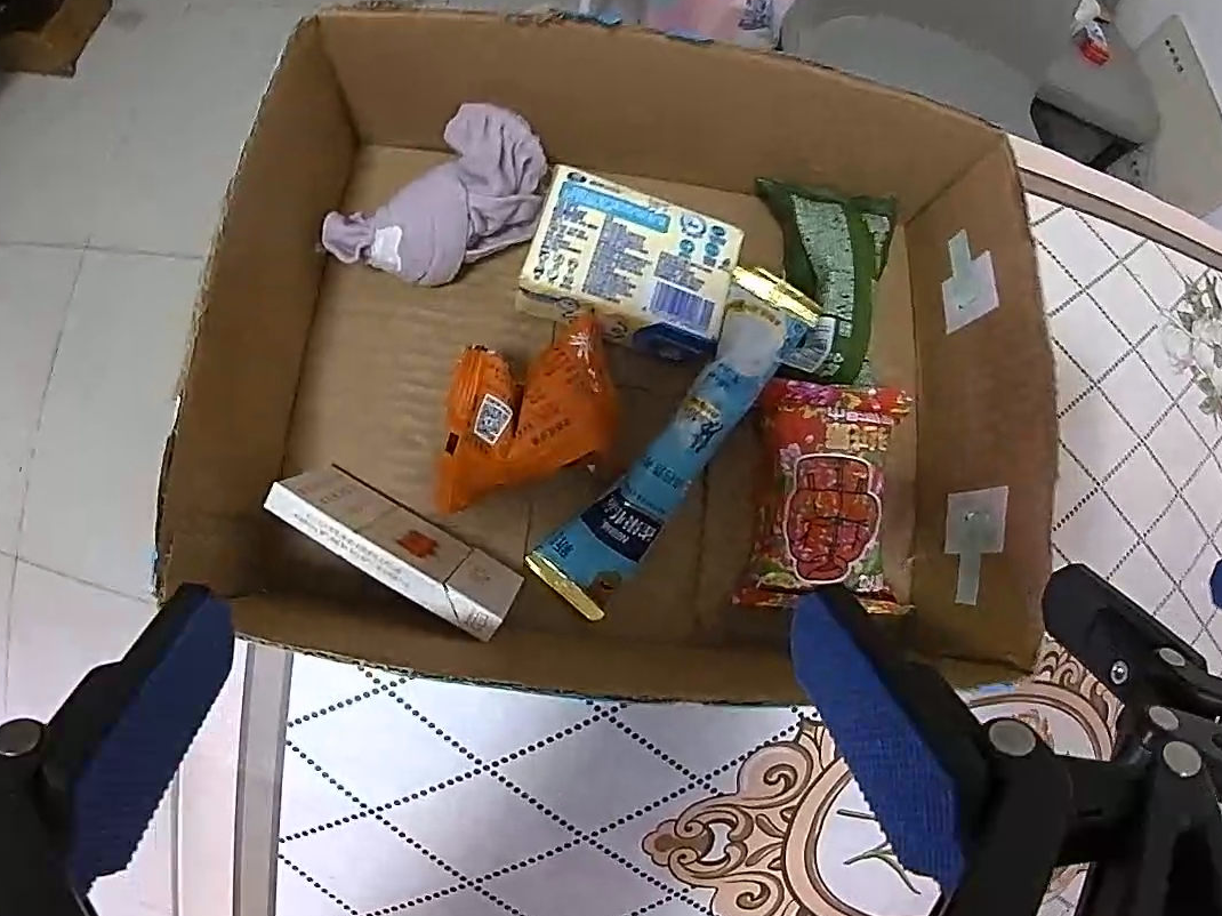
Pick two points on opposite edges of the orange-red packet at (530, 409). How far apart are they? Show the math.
Physical size ≈ 7.1 cm
Opposite edges: (448, 433), (612, 386)
Size in the image = √((612 - 448)² + (433 - 386)²) = 171 px
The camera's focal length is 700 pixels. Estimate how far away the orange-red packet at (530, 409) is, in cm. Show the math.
Depth = focal length · physical size / size in the image = 700 · 7.1 / 171 = 29.1 cm
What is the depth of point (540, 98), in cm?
30.7
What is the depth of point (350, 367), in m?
0.330
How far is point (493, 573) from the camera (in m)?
0.289
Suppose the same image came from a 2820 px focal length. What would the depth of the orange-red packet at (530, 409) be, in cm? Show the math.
Depth = focal length · physical size / size in the image = 2820 · 7.1 / 171 = 117.1 cm
